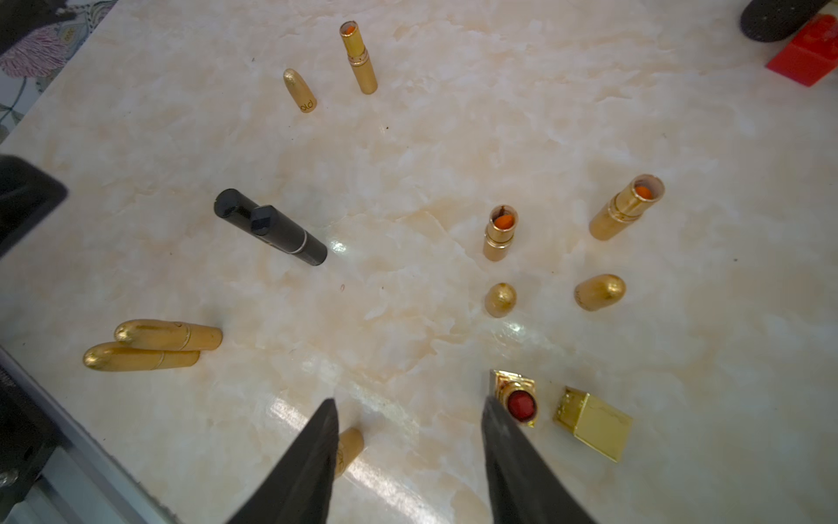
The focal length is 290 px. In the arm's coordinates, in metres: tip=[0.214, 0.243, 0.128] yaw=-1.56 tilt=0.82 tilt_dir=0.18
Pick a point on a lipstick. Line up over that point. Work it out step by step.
Lipstick: pixel (275, 228)
Going straight down, the gripper lands at: (440, 389)
Gap right in the image: about -0.098 m
Gap up in the image: about 0.091 m
Image right, in the arm's axes = (cos(yaw), sin(yaw)) = (cos(-1.56), sin(-1.56)) = (0.011, -1.000)
Image up, in the arm's axes = (-sin(yaw), cos(yaw)) = (1.000, 0.011)
Move = gap right * image right + gap up * image up = -0.098 * (0.011, -1.000) + 0.091 * (1.000, 0.011) = (0.090, 0.099) m
New position = tip + move = (0.214, 0.243) + (0.090, 0.099) = (0.304, 0.342) m
Distance to move = sqrt(0.090^2 + 0.099^2) = 0.134 m
Lined up before the move (within 0.02 m)? 0.134 >= 0.02, so no
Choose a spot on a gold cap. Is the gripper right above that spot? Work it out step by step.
Gold cap: pixel (598, 422)
Going straight down, the gripper lands at: (440, 389)
Gap right in the image: about 0.085 m
Gap up in the image: about -0.010 m
Image right, in the arm's axes = (cos(yaw), sin(yaw)) = (cos(-1.56), sin(-1.56)) = (0.011, -1.000)
Image up, in the arm's axes = (-sin(yaw), cos(yaw)) = (1.000, 0.011)
Move = gap right * image right + gap up * image up = 0.085 * (0.011, -1.000) + (-0.010) * (1.000, 0.011) = (-0.009, -0.085) m
New position = tip + move = (0.214, 0.243) + (-0.009, -0.085) = (0.205, 0.158) m
Distance to move = sqrt((-0.009)^2 + (-0.085)^2) = 0.085 m
Lined up (within 0.02 m)? 0.085 >= 0.02, so no
